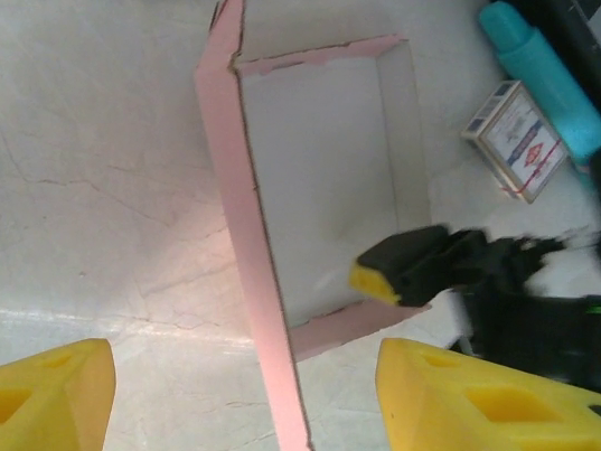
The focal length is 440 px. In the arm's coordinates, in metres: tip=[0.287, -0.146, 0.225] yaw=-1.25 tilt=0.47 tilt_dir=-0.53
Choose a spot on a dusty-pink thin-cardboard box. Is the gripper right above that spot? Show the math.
Dusty-pink thin-cardboard box: at (313, 128)
Spot straight below the gripper: (128, 208)
Offset right in the picture ≈ 0.130 m
Offset up in the picture ≈ 0.051 m
Picture right, in the arm's axes = (cos(yaw), sin(yaw)) = (cos(-1.25), sin(-1.25)) = (0.315, -0.949)
Picture up, in the arm's axes = (-sin(yaw), cos(yaw)) = (0.949, 0.315)
Move = offset right * picture right + offset up * picture up = 0.130 * (0.315, -0.949) + 0.051 * (0.949, 0.315) = (0.089, -0.107) m
Goal = tip + move = (0.287, -0.146) + (0.089, -0.107) = (0.376, -0.253) m
Length of the move = sqrt(0.089^2 + (-0.107)^2) = 0.139 m
Lined up (within 0.02 m)? 0.139 >= 0.02, so no
